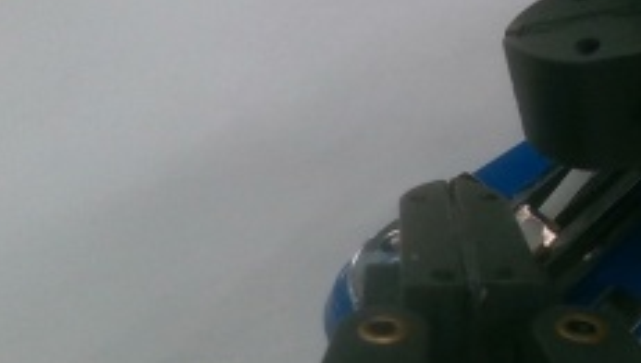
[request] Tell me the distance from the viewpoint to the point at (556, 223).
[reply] 11.1 cm.
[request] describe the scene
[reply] Dark gripper parts fill the right and lower right of the view, with a blue object that has shiny metallic areas partly hidden behind them. The rest of the frame is a plain, pale grey surface with nothing else on it. The image is a bit soft and dim.
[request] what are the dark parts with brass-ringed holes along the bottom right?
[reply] parts of the robot's gripper
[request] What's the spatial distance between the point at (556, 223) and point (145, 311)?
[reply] 9.2 cm.
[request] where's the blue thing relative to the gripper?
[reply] The blue object is behind the dark gripper parts, partly hidden by them.
